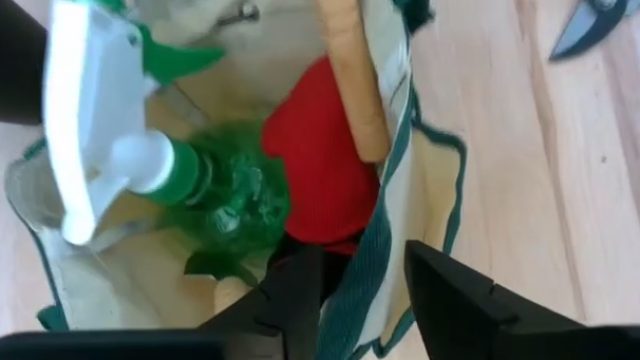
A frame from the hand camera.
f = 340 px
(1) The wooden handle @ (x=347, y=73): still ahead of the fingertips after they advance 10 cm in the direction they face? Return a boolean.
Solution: false
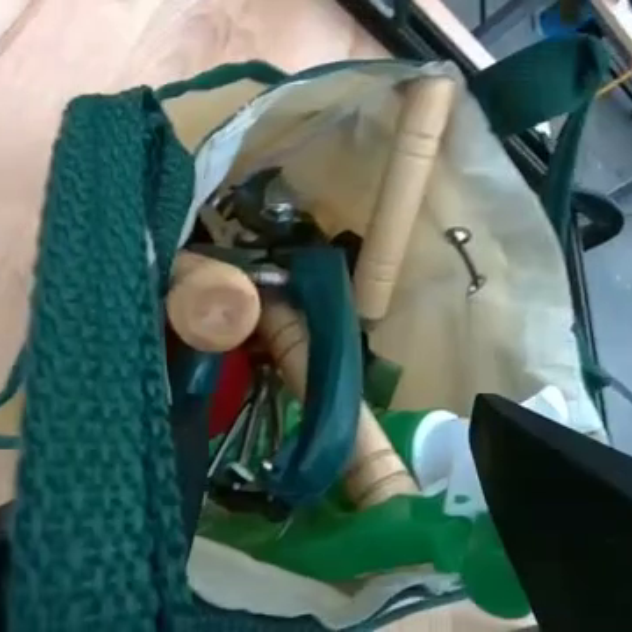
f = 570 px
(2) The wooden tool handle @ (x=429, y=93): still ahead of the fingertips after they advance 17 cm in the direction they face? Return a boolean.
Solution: false
